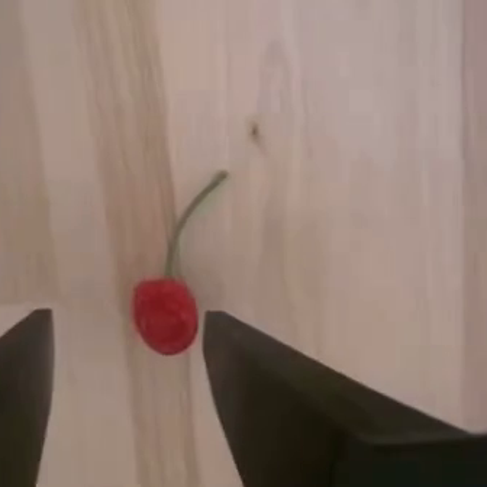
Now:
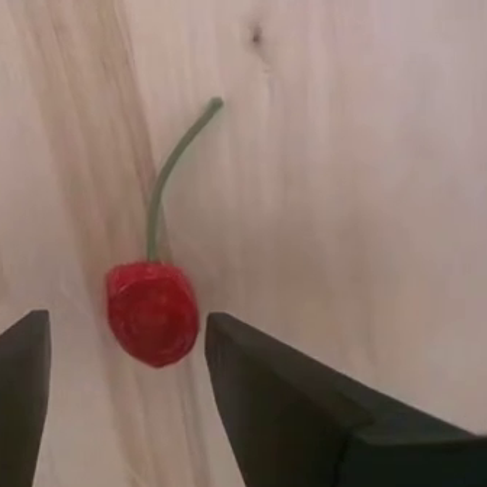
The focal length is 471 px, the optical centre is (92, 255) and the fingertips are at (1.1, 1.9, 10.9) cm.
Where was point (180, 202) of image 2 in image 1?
[191, 239]
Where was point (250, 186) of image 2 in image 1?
[242, 231]
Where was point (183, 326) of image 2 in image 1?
[187, 326]
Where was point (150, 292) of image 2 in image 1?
[165, 301]
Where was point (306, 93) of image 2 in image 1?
[286, 172]
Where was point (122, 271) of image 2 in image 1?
[146, 285]
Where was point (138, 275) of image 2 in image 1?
[158, 289]
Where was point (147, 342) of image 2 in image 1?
[159, 337]
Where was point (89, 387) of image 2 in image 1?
[113, 368]
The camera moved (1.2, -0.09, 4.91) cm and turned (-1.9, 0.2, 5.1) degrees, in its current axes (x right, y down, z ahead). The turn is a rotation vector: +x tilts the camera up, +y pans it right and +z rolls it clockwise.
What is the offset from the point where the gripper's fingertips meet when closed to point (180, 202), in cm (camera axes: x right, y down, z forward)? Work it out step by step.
Same point in image 1: (191, 239)
Lens distortion: small
Without the rotation = (191, 239) rotated by (1.9, -0.2, -5.1) degrees = (187, 215)
Shift in y = 215 - 202 = 13 px
Pixels from centre = 215 - 255 = -40 px
Depth = (focal length * move down - pixels from centre * move ahead) / shift = (471 * (-0.09) - (-40) * 4.91) / 13 = (-42.39 - (-196.4)) / 13 = 154.01 / 13 = 11.8 cm
Right of the camera = (x - centre x) * depth / focal length = (180 - 92) * 11.8 / 471 = 2.2 cm
Down from the camera = (y - centre y) * depth / focal length = (202 - 255) * 11.8 / 471 = -1.3 cm
Offset = (right, down, depth) - fingertips = (2.2, -1.3, 11.8) - (1.1, 1.9, 10.9) = (1.1, -3.2, 0.9) cm
Is that point where the fingertips would close? no
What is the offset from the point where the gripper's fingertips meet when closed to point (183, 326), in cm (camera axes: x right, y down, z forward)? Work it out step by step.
Same point in image 1: (187, 326)
Lens distortion: small
Without the rotation = (187, 326) rotated by (1.9, -0.2, -5.1) degrees = (190, 301)
Shift in y = 301 - 326 = -25 px
Pixels from centre = 301 - 255 = 46 px
Depth = (focal length * move down - pixels from centre * move ahead) / shift = (471 * (-0.09) - 46 * 4.91) / (-25) = (-42.39 - 225.86) / (-25) = -268.25 / (-25) = 10.7 cm
Right of the camera = (x - centre x) * depth / focal length = (183 - 92) * 10.7 / 471 = 2.1 cm
Down from the camera = (y - centre y) * depth / focal length = (326 - 255) * 10.7 / 471 = 1.6 cm
Offset = (right, down, depth) - fingertips = (2.1, 1.6, 10.7) - (1.1, 1.9, 10.9) = (1.0, -0.3, -0.2) cm
Is that point where the fingertips would close? yes
